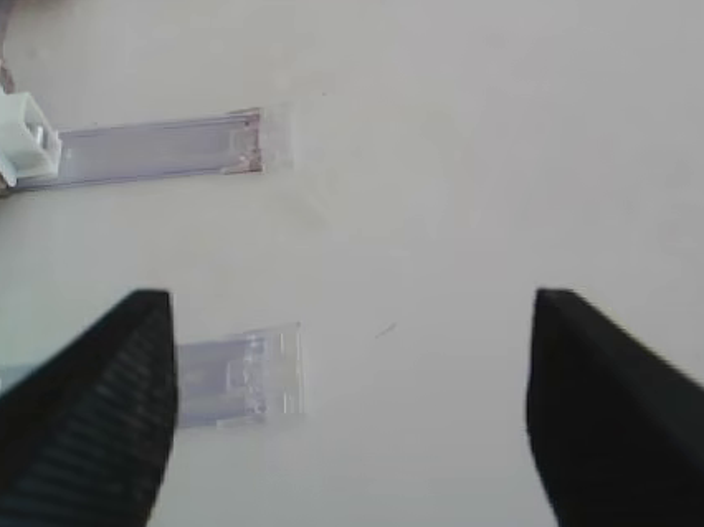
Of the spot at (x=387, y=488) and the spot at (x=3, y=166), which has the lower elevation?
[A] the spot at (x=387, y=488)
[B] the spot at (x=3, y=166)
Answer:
A
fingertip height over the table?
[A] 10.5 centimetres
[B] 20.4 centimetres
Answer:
B
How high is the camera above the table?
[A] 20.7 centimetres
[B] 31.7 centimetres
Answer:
B
